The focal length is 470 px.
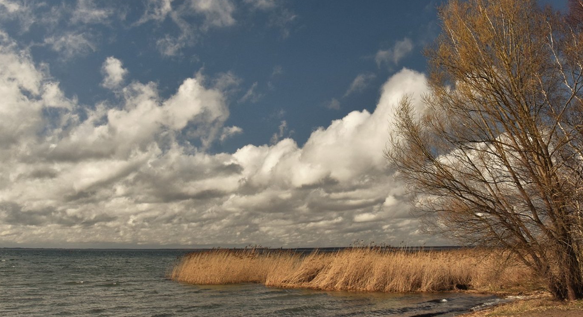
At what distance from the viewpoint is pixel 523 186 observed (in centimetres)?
1207

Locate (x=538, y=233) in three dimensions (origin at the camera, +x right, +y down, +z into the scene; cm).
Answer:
(639, 193, 1194)

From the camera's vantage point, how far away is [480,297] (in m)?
19.6

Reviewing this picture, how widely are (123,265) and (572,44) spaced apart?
168ft

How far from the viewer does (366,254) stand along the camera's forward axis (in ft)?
76.1

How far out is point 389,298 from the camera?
19389 millimetres

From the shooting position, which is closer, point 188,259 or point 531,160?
point 531,160

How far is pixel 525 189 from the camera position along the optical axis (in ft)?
39.3

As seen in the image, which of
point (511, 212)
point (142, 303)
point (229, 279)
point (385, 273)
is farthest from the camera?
point (229, 279)

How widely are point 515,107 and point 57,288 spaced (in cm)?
2324

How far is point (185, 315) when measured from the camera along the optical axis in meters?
15.7

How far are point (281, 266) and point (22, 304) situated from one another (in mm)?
12724

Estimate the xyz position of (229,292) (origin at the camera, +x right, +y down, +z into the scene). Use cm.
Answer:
(-299, 652, 2287)

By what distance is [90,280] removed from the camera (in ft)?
97.8

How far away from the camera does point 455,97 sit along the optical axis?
41.8 ft

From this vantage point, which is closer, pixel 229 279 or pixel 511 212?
pixel 511 212

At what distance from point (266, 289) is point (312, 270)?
2716mm

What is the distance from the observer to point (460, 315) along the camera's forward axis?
13.9m

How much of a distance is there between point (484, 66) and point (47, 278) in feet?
98.8

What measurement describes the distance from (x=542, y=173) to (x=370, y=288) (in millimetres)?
11952

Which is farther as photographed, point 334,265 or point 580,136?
point 334,265

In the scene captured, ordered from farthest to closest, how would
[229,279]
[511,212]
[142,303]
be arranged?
[229,279]
[142,303]
[511,212]

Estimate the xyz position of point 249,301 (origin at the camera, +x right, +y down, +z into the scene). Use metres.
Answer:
(-1.70, 5.83, 19.11)
